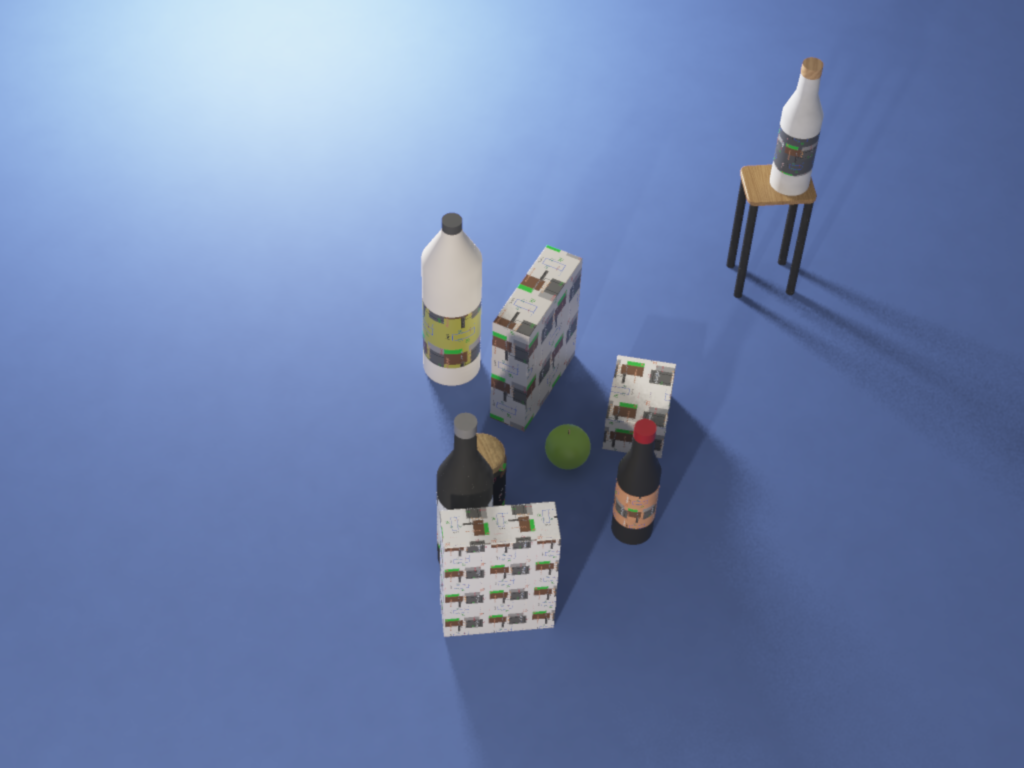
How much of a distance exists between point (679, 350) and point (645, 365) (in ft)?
0.448

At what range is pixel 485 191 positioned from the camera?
2999mm

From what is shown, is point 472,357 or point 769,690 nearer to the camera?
point 769,690

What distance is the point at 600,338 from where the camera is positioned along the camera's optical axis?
279.3 centimetres

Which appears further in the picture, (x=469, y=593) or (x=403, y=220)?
(x=403, y=220)

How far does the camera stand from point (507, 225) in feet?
9.674

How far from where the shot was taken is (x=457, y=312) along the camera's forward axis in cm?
259.8

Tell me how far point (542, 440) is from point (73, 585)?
70.7cm

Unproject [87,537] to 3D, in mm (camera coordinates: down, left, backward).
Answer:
(217, 601, -2524)

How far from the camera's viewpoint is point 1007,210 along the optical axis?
300.4cm

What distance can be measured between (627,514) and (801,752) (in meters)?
0.402

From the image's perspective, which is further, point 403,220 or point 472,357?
point 403,220

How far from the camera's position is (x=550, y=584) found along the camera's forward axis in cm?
236.5

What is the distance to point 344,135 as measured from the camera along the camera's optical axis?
307.9 centimetres

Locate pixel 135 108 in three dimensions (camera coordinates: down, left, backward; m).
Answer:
(-0.481, 0.657, -3.110)

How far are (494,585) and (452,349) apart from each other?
44.7cm

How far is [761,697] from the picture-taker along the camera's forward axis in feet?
7.830

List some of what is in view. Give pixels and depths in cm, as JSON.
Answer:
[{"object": "box", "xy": [638, 400], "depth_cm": 261.8}]
